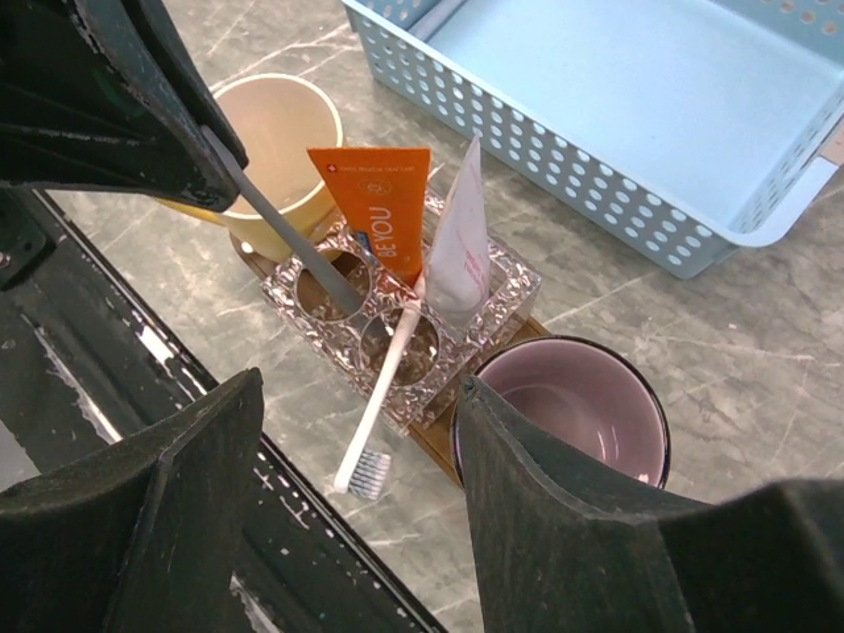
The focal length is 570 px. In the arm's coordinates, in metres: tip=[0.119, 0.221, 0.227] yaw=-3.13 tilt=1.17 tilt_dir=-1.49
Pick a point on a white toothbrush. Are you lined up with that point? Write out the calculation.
White toothbrush: pixel (361, 474)
Spot straight below the gripper: (410, 428)
Offset right in the picture: about -0.013 m
Offset up in the picture: about -0.021 m
Picture right, in the arm's axes = (cos(yaw), sin(yaw)) = (cos(-3.13), sin(-3.13)) = (-1.000, -0.012)
Picture up, in the arm's axes = (-sin(yaw), cos(yaw)) = (0.012, -1.000)
Move = offset right * picture right + offset up * picture up = -0.013 * (-1.000, -0.012) + (-0.021) * (0.012, -1.000) = (0.013, 0.021) m
Goal = tip + move = (0.119, 0.221) + (0.013, 0.021) = (0.132, 0.242) m
Distance to move = sqrt(0.013^2 + 0.021^2) = 0.025 m
Lined up (within 0.02 m)? 0.025 >= 0.02, so no
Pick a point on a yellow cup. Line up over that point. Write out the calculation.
Yellow cup: pixel (280, 111)
Spot straight below the gripper: (410, 428)
Offset right in the picture: about -0.066 m
Offset up in the picture: about 0.168 m
Picture right, in the arm's axes = (cos(yaw), sin(yaw)) = (cos(-3.13), sin(-3.13)) = (-1.000, -0.012)
Picture up, in the arm's axes = (-sin(yaw), cos(yaw)) = (0.012, -1.000)
Move = offset right * picture right + offset up * picture up = -0.066 * (-1.000, -0.012) + 0.168 * (0.012, -1.000) = (0.068, -0.167) m
Goal = tip + move = (0.119, 0.221) + (0.068, -0.167) = (0.187, 0.054) m
Distance to move = sqrt(0.068^2 + (-0.167)^2) = 0.180 m
Lined up before moving (within 0.02 m)? 0.180 >= 0.02, so no
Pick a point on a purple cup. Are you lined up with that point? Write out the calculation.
Purple cup: pixel (559, 376)
Spot straight below the gripper: (410, 428)
Offset right in the picture: about 0.069 m
Offset up in the picture: about 0.025 m
Picture right, in the arm's axes = (cos(yaw), sin(yaw)) = (cos(-3.13), sin(-3.13)) = (-1.000, -0.012)
Picture up, in the arm's axes = (-sin(yaw), cos(yaw)) = (0.012, -1.000)
Move = offset right * picture right + offset up * picture up = 0.069 * (-1.000, -0.012) + 0.025 * (0.012, -1.000) = (-0.069, -0.026) m
Goal = tip + move = (0.119, 0.221) + (-0.069, -0.026) = (0.050, 0.195) m
Distance to move = sqrt((-0.069)^2 + (-0.026)^2) = 0.074 m
Lined up (within 0.02 m)? 0.074 >= 0.02, so no
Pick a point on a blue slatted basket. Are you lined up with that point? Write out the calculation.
Blue slatted basket: pixel (661, 106)
Spot straight below the gripper: (410, 428)
Offset right in the picture: about 0.165 m
Offset up in the picture: about 0.225 m
Picture right, in the arm's axes = (cos(yaw), sin(yaw)) = (cos(-3.13), sin(-3.13)) = (-1.000, -0.012)
Picture up, in the arm's axes = (-sin(yaw), cos(yaw)) = (0.012, -1.000)
Move = offset right * picture right + offset up * picture up = 0.165 * (-1.000, -0.012) + 0.225 * (0.012, -1.000) = (-0.162, -0.227) m
Goal = tip + move = (0.119, 0.221) + (-0.162, -0.227) = (-0.043, -0.006) m
Distance to move = sqrt((-0.162)^2 + (-0.227)^2) = 0.279 m
Lined up (within 0.02 m)? 0.279 >= 0.02, so no
